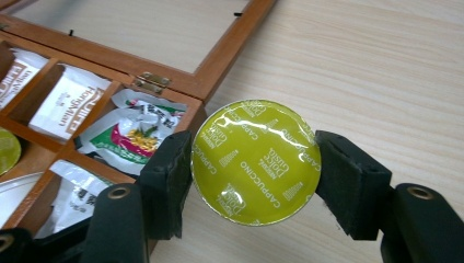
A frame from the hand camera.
(1) Would nudging the brass hinge at (149, 81) leftward in the camera's view give it more room from the lid at (256, 155)?
Solution: yes
(2) If a line-scan sensor read this frame column by column starting from the right edge, which would it capture first, the lid at (256, 155) or the brass hinge at (149, 81)?
Solution: the lid
(3) If a background remover erased everything farther away than the nearer of the brass hinge at (149, 81) and the lid at (256, 155), would the brass hinge at (149, 81) survive?
Solution: no
(4) If the camera focused exactly on the brass hinge at (149, 81), would the lid at (256, 155) be blurred because it lies in front of the focus or behind the focus?
Solution: in front of the focus
